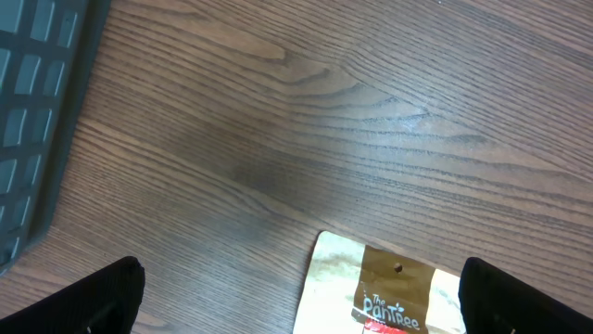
Q: Camera distance of the spot at pixel (166, 231) (cm)?
A: About 28.4 centimeters.
Q: I need to know: is the gold-and-brown snack bag @ (388, 292) over 33 centimeters from the camera? True or false?
A: False.
Q: How far back from the lens is the spot at pixel (356, 16) (cm)?
A: About 24.9 centimeters.
